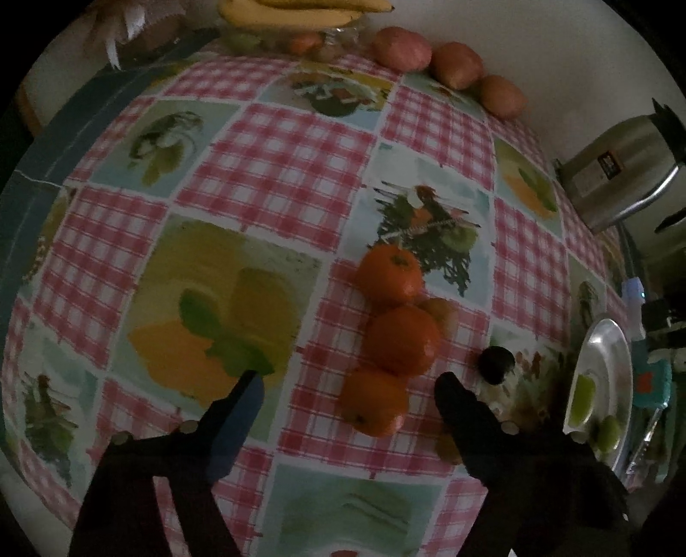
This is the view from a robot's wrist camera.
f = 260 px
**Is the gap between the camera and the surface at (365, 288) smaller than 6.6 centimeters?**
No

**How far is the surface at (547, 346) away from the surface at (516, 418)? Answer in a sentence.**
It comes to 8 centimeters.

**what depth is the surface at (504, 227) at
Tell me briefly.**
Somewhere near 21 centimeters.

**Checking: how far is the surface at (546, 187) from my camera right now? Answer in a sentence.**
Its depth is about 25 centimeters.

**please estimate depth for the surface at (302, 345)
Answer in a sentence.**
It's about 15 centimeters away.

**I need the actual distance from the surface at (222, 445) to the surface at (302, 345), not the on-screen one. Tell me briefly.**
Around 8 centimeters, point to point.

